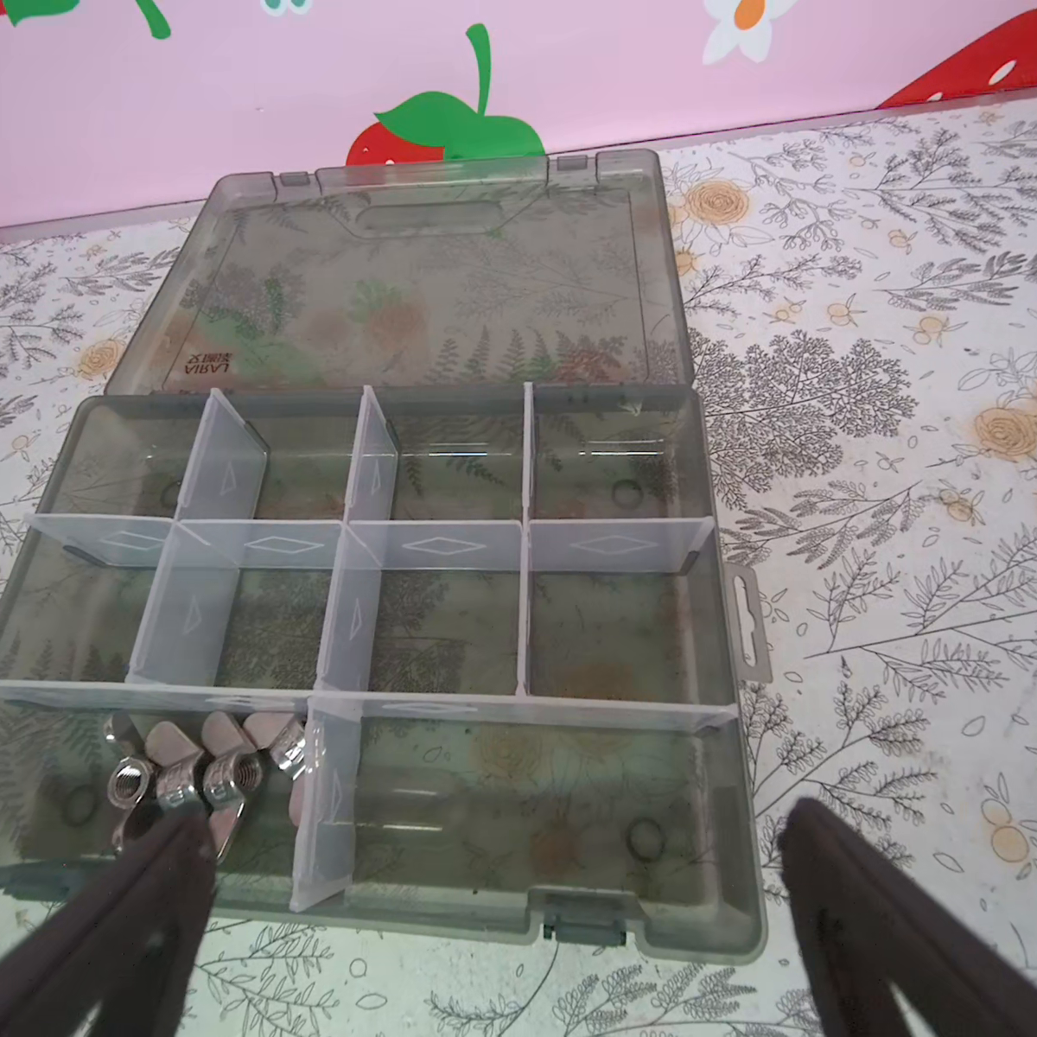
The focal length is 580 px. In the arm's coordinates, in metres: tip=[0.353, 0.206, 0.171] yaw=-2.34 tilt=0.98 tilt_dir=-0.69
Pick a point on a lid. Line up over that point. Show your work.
Lid: at (494, 268)
Where the gripper would land: (538, 844)
Error right in the picture: about -0.014 m
Error up in the picture: about 0.298 m
Picture right, in the arm's axes = (cos(yaw), sin(yaw)) = (cos(-2.34), sin(-2.34)) = (-0.696, -0.718)
Picture up, in the arm's axes = (-sin(yaw), cos(yaw)) = (0.718, -0.696)
Move = error right * picture right + error up * picture up = -0.014 * (-0.696, -0.718) + 0.298 * (0.718, -0.696) = (0.224, -0.197) m
Target = tip + move = (0.353, 0.206) + (0.224, -0.197) = (0.577, 0.009) m
Length of the move = sqrt(0.224^2 + (-0.197)^2) = 0.298 m
Lined up already (within 0.02 m)? 0.298 >= 0.02, so no
